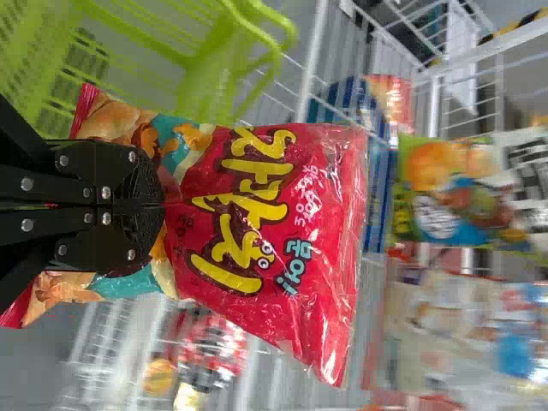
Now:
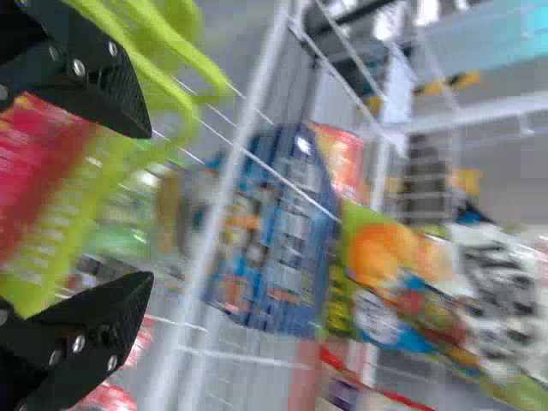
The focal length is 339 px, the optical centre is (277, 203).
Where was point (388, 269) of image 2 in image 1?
[439, 176]
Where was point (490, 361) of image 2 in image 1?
[536, 236]
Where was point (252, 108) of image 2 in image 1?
[312, 60]
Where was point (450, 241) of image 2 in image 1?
[495, 145]
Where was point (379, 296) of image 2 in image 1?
[434, 198]
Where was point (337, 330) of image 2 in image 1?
[401, 232]
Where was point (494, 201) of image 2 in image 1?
out of view
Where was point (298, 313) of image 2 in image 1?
[369, 232]
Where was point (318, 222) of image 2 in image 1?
[378, 155]
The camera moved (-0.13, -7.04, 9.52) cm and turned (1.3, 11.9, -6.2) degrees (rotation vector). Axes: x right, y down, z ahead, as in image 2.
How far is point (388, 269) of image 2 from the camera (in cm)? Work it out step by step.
In image 1: (439, 176)
Lens distortion: small
Without the rotation = (439, 176) rotated by (-1.3, -11.9, 6.2) degrees = (361, 198)
Disparity in y = 198 - 269 = -71 px
Pixels from centre = 198 - 203 = -5 px
Depth = (focal length × move down - pixels from centre × move ahead) / disparity = (339 × (-7.04) - (-5) × 9.52) / (-71) = (-2386.56 - (-47.6)) / (-71) = -2338.96 / (-71) = 32.9 cm
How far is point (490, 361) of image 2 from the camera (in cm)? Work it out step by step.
In image 1: (536, 236)
Lens distortion: small
Without the rotation = (536, 236) rotated by (-1.3, -11.9, 6.2) degrees = (435, 260)
Disparity in y = 260 - 361 = -101 px
Pixels from centre = 260 - 203 = 57 px
Depth = (focal length × move down - pixels from centre × move ahead) / disparity = (339 × (-7.04) - 57 × 9.52) / (-101) = (-2386.56 - 542.64) / (-101) = -2929.2 / (-101) = 29.0 cm
